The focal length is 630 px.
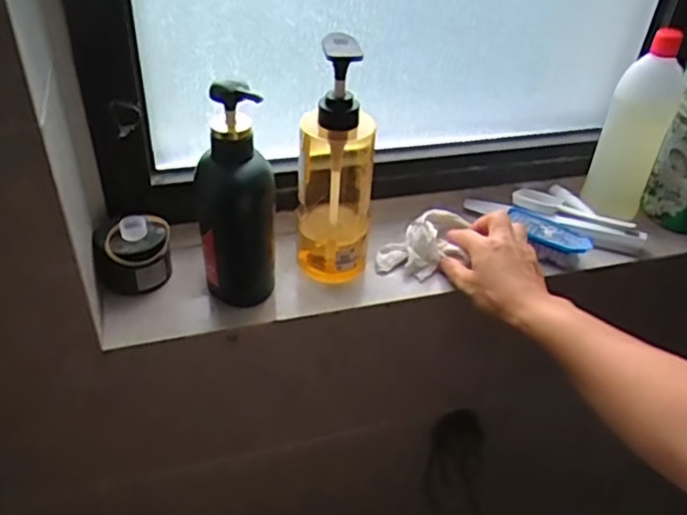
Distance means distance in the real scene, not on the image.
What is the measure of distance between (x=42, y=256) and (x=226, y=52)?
0.238m

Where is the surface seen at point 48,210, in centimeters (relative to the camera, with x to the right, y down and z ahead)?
(-20.5, -3.3, 44.2)

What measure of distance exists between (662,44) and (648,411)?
1.259 feet

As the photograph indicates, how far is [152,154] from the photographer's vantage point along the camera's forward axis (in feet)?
2.000

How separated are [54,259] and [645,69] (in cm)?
58.5

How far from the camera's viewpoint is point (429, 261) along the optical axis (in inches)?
25.21

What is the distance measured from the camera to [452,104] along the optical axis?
684 mm

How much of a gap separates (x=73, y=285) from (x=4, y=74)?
6.72 inches

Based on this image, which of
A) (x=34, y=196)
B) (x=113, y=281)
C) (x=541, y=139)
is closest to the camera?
(x=34, y=196)

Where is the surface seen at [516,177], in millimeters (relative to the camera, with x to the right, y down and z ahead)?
(201, -93, 736)

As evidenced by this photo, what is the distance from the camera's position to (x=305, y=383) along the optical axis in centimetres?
65.1

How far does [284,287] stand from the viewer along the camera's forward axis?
61.8 cm

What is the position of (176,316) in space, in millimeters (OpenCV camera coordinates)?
(-154, 55, 585)

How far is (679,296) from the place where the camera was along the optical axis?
0.703m

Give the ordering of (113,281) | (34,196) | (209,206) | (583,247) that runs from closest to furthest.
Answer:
(34,196) → (209,206) → (113,281) → (583,247)

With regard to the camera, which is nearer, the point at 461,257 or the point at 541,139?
the point at 461,257

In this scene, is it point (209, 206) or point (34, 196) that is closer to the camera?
point (34, 196)

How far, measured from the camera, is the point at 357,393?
2.298 feet

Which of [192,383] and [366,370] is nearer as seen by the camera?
[192,383]

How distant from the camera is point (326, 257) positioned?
0.627 m

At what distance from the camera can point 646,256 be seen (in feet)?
2.240

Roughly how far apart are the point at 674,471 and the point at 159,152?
1.652 ft

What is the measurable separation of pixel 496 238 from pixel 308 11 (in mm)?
267
